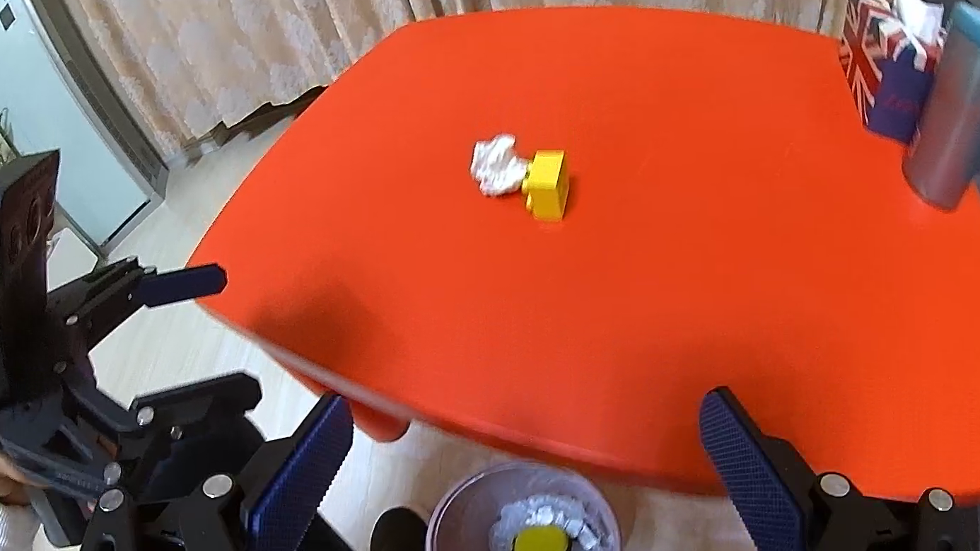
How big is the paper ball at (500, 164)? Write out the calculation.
Physical size ≈ 3.9 cm
Edge pixels: (470, 175), (523, 157)
Size in the image = √((523 - 470)² + (175 - 157)²) = 56 px
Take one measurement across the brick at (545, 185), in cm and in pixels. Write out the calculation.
Physical size ≈ 4.7 cm
Edge pixels: (545, 150), (545, 221)
Size in the image = 221 - 150 = 71 px
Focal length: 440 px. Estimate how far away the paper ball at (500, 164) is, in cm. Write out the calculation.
Distance from the camera = focal length × physical size / size in the image = 440 × 3.9 / 56 = 30.6 cm
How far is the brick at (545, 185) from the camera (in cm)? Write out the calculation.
Distance from the camera = focal length × physical size / size in the image = 440 × 4.7 / 71 = 29.1 cm
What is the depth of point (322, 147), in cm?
41.2
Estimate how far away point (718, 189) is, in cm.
27.8
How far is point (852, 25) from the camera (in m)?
0.300
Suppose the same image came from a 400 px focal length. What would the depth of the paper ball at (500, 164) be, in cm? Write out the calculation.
Distance from the camera = focal length × physical size / size in the image = 400 × 3.9 / 56 = 27.9 cm
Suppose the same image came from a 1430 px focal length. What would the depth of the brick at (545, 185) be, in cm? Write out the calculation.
Distance from the camera = focal length × physical size / size in the image = 1430 × 4.7 / 71 = 94.7 cm
